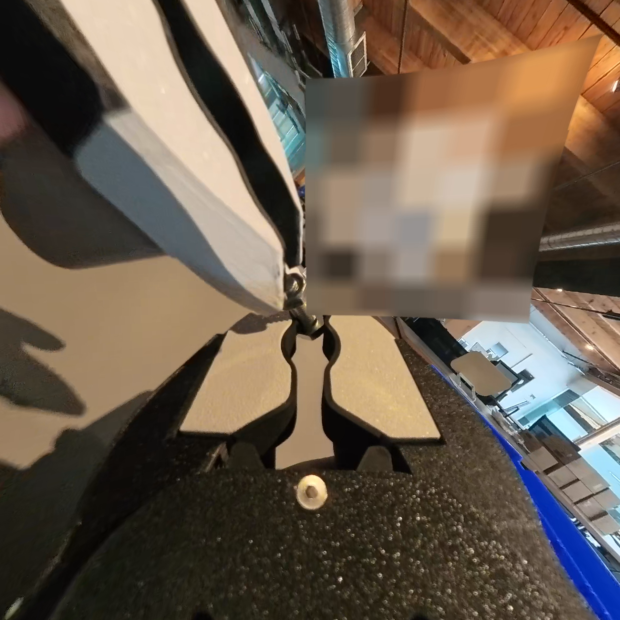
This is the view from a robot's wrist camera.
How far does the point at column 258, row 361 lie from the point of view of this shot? 0.082 metres.
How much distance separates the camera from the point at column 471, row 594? 0.038 metres.
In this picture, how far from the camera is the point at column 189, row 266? 0.062 metres.
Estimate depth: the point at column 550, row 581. 0.042 metres.
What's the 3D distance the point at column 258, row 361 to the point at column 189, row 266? 0.035 metres.
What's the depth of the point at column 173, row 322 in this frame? 0.223 metres.
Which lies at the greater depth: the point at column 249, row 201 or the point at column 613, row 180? The point at column 613, row 180.
